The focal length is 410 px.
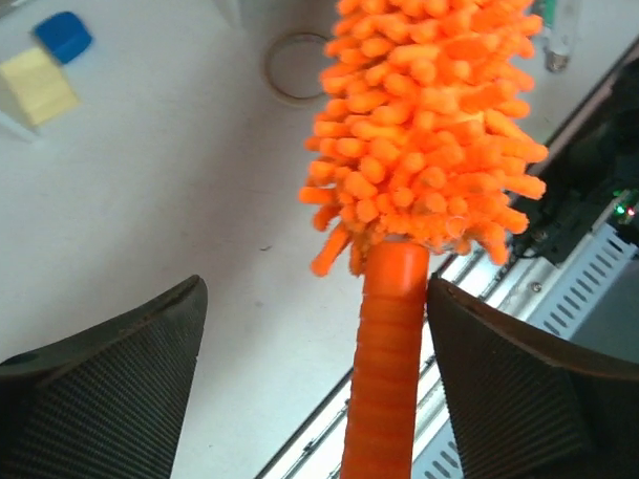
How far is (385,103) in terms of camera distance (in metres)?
0.15

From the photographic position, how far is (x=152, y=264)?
39.6cm

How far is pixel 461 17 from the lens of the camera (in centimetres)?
14.2

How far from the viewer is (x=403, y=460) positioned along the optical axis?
0.13 m

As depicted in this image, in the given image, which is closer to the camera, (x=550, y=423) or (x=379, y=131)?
(x=550, y=423)

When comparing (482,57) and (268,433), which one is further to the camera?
(268,433)

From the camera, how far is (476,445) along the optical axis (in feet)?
0.24

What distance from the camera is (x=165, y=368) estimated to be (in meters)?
0.08

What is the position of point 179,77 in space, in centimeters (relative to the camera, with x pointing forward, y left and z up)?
(43.9, 15.0, 17.5)

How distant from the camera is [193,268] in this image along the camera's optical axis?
0.40 meters

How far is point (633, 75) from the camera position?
1.014 ft

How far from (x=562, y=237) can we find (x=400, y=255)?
1.064 ft

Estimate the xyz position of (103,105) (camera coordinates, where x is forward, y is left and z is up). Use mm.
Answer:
(432, 228, 142)

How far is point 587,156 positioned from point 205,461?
0.41 metres

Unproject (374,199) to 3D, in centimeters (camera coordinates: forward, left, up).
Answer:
(14.9, -2.0, 1.4)

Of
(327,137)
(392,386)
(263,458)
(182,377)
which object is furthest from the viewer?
(263,458)

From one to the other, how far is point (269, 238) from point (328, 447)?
0.20 meters

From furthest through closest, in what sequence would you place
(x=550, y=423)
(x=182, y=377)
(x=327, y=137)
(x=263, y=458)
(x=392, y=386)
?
(x=263, y=458) > (x=327, y=137) > (x=392, y=386) > (x=182, y=377) > (x=550, y=423)

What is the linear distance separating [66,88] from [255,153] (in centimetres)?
21.5

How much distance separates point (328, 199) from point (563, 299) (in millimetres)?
331

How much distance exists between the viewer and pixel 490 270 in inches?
15.66

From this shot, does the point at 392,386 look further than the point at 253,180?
No

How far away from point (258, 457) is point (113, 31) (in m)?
0.47
